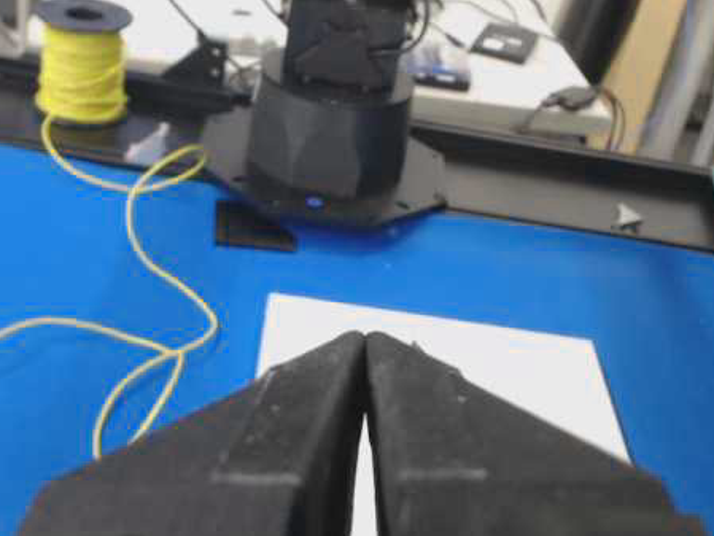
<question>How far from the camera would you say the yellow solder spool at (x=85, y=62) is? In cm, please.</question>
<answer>80.0 centimeters</answer>
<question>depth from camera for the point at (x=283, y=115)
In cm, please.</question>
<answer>68.0 centimeters</answer>
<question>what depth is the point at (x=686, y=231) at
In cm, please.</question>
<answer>81.9 centimeters</answer>
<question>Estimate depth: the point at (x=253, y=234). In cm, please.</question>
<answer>70.3 centimeters</answer>
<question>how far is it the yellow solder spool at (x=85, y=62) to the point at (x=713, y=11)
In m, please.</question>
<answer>1.892 meters</answer>
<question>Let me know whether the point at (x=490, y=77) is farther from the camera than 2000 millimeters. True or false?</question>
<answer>False</answer>
